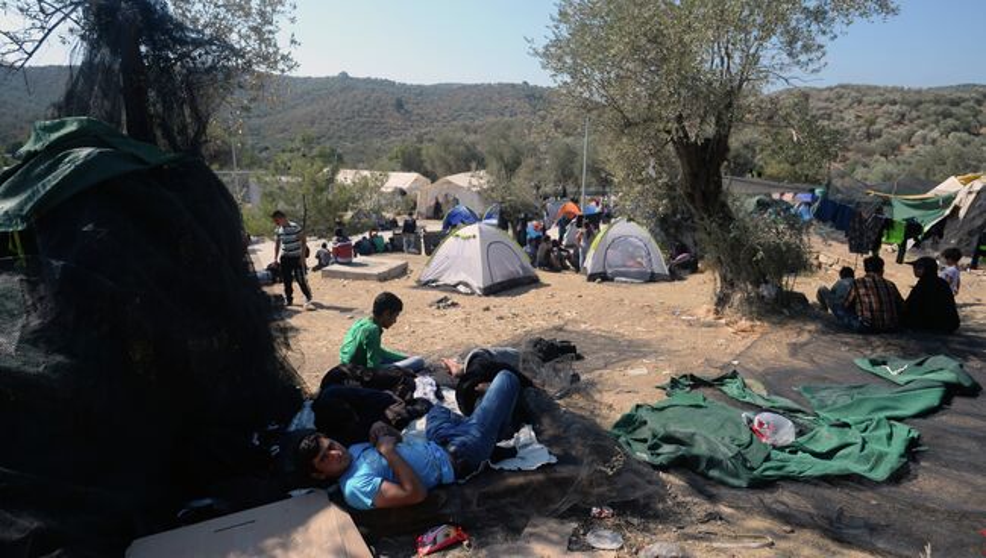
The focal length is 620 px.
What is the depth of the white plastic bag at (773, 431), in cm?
444.1
